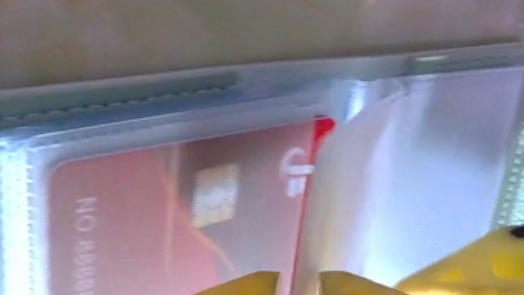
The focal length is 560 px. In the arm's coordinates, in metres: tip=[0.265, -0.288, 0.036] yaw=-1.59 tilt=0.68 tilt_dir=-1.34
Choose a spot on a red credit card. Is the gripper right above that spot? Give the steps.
Red credit card: pixel (153, 224)
Going straight down, the gripper lands at: (255, 227)
Offset right in the image ≈ -0.019 m
Offset up in the image ≈ 0.009 m
Image right, in the arm's axes = (cos(yaw), sin(yaw)) = (cos(-1.59), sin(-1.59)) = (-0.019, -1.000)
Image up, in the arm's axes = (-sin(yaw), cos(yaw)) = (1.000, -0.019)
Move = offset right × image right + offset up × image up = -0.019 × (-0.019, -1.000) + 0.009 × (1.000, -0.019) = (0.009, 0.019) m
Target = tip + move = (0.265, -0.288) + (0.009, 0.019) = (0.274, -0.269) m
Length of the move = √(0.009² + 0.019²) = 0.021 m
Lined up (within 0.02 m)? 0.021 ≥ 0.02, so no
